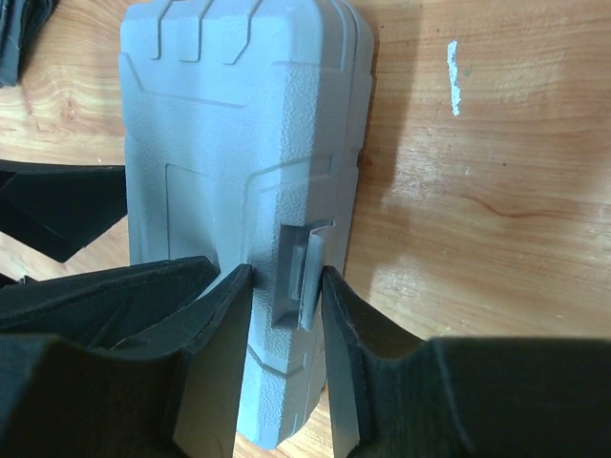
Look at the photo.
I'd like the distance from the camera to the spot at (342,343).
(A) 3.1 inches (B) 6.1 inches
A
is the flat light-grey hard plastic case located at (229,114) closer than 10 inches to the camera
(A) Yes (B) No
A
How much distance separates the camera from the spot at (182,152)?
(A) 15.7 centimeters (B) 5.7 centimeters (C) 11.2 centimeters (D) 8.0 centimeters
A
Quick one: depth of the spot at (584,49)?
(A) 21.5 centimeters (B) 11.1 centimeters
B
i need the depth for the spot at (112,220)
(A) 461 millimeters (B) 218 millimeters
B
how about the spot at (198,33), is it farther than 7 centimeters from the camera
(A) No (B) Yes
B
